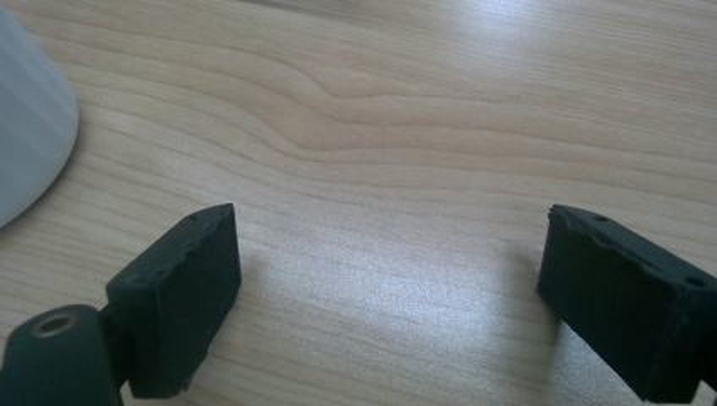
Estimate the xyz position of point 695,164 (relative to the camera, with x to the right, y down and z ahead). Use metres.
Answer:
(0.112, -0.012, 0.121)

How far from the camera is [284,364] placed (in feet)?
0.30

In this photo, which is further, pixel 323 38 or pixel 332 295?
pixel 323 38

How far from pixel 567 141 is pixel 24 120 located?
0.17 m

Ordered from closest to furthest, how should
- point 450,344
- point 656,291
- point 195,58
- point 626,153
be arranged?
point 656,291
point 450,344
point 626,153
point 195,58

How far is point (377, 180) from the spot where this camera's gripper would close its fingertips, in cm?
1.5

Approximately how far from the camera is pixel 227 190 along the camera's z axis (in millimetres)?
117

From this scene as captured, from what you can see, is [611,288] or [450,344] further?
[450,344]

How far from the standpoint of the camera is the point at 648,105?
13.3cm

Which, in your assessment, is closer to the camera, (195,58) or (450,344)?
(450,344)

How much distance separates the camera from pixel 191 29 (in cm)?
15.3

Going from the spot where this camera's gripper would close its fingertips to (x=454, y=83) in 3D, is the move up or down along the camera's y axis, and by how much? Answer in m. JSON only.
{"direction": "up", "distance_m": 0.051}

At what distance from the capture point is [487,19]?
0.16 m

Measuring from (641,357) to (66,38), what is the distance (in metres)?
0.21

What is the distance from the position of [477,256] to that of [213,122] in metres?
0.10

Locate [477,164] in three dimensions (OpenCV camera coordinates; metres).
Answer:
(0.040, -0.012, 0.121)

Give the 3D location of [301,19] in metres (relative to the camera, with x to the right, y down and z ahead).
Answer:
(-0.024, -0.078, 0.156)

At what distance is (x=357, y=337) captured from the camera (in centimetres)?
9.6

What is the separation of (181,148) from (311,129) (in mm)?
45

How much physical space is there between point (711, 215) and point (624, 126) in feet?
0.12

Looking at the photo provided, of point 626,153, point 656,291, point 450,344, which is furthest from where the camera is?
point 626,153

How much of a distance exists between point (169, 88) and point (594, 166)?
0.502 ft

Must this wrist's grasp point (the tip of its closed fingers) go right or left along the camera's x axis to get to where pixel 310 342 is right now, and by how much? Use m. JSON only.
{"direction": "left", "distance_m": 0.021}

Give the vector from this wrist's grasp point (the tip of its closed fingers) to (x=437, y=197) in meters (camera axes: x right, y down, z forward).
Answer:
(0.016, -0.008, 0.003)

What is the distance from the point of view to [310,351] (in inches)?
3.72

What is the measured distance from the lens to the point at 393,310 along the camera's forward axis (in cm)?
9.9

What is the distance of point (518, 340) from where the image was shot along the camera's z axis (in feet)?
0.31
